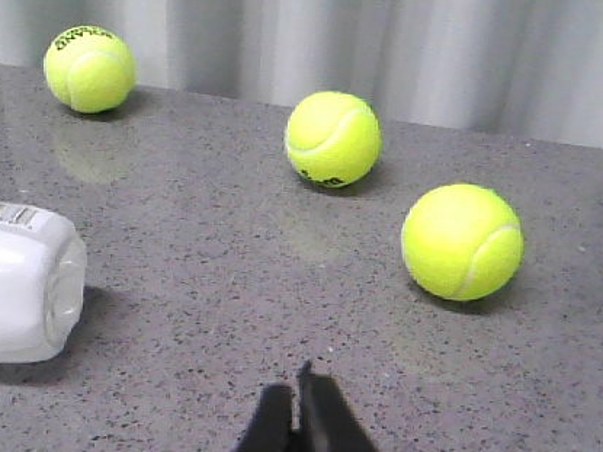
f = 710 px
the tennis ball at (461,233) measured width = 6 centimetres.
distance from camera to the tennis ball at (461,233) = 38 centimetres.
